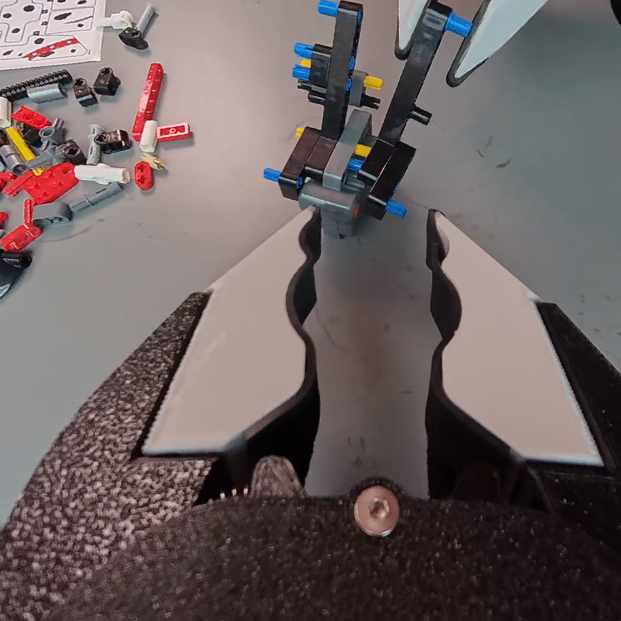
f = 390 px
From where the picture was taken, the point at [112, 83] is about 22.9 centimeters away.
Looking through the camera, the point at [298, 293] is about 10.3 centimeters away.
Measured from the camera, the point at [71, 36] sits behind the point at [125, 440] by 17.9 centimeters.
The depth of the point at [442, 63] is 21.2 centimeters.
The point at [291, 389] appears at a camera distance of 7.6 centimeters.
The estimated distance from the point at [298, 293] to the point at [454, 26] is 10.4 centimeters.
